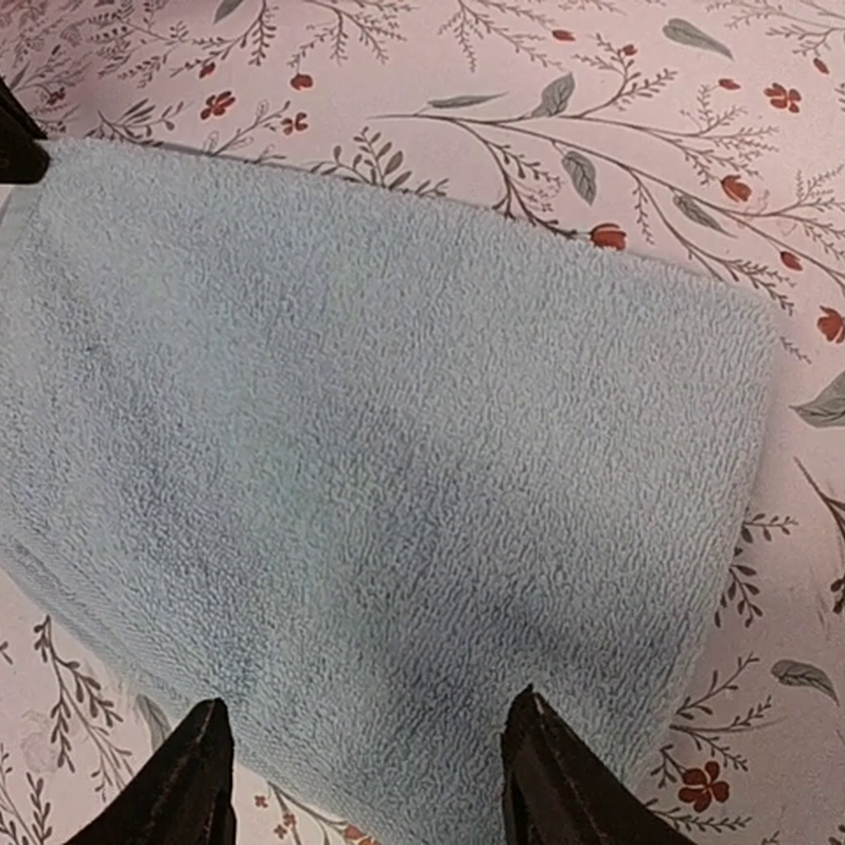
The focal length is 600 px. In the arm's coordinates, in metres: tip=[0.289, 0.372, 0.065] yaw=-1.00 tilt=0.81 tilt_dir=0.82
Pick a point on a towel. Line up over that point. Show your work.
Towel: pixel (354, 462)
Where the gripper would land: (413, 694)
Gap right in the picture: about -0.013 m
Gap up in the picture: about 0.059 m
Picture right, in the arm's axes = (cos(yaw), sin(yaw)) = (cos(-1.00), sin(-1.00)) = (0.540, -0.841)
Picture up, in the arm's axes = (-sin(yaw), cos(yaw)) = (0.841, 0.540)
Move = gap right * picture right + gap up * picture up = -0.013 * (0.540, -0.841) + 0.059 * (0.841, 0.540) = (0.043, 0.043) m
Target = tip + move = (0.289, 0.372) + (0.043, 0.043) = (0.332, 0.415) m
Length of the move = sqrt(0.043^2 + 0.043^2) = 0.061 m
Lined up before moving (within 0.02 m)? 0.061 >= 0.02, so no
